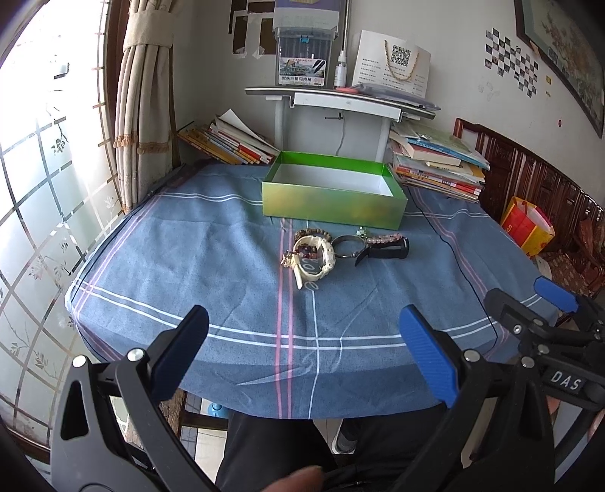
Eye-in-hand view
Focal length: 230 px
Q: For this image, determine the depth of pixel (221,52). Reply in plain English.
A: The camera depth at pixel (221,52) is 0.548 m.
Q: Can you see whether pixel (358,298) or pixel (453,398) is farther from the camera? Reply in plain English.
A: Of the two, pixel (358,298) and pixel (453,398), the farther is pixel (358,298).
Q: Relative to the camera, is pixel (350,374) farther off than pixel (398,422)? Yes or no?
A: no
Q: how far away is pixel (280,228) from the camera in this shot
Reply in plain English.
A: The depth of pixel (280,228) is 0.425 m.
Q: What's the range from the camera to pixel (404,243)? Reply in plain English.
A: From where the picture was taken, pixel (404,243) is about 0.381 m away.
